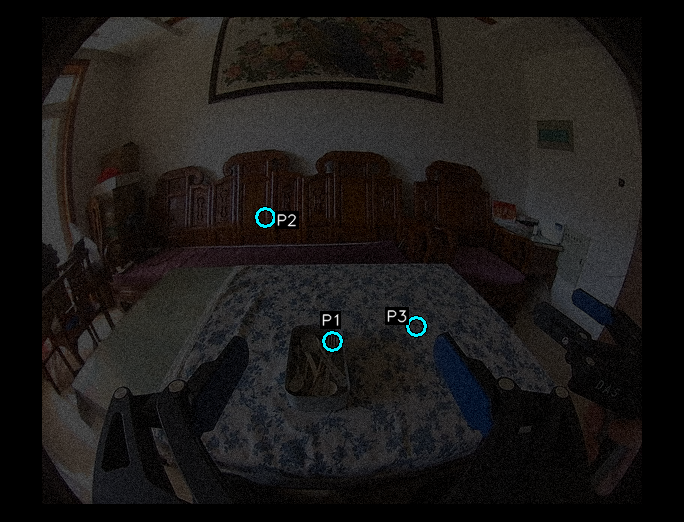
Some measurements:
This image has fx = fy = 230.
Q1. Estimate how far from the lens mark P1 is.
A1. The camera is 54.0 centimetres from mark P1.

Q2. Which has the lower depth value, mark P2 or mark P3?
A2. Mark P3 sits closer.

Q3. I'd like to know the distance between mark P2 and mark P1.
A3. It comes to 125.3 centimetres.

